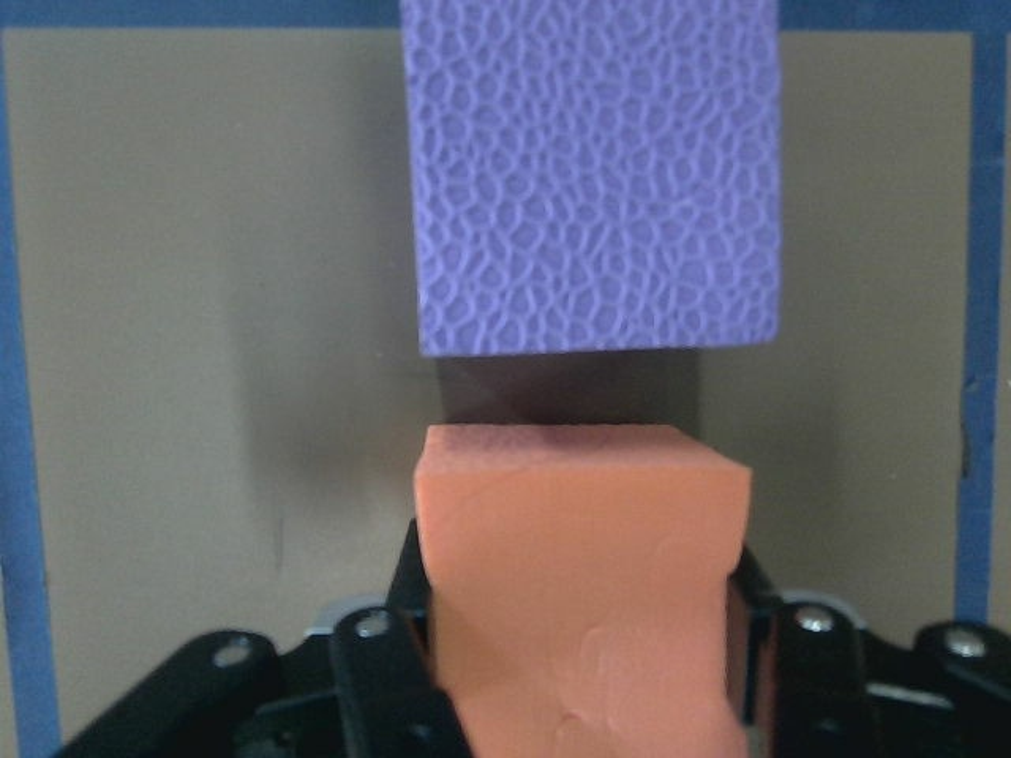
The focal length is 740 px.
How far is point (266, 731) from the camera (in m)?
0.099
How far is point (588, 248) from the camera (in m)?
0.116
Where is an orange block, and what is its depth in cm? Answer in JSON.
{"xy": [575, 585], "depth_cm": 12.7}
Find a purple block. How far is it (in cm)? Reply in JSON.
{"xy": [597, 176], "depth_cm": 11.5}
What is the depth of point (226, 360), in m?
0.176
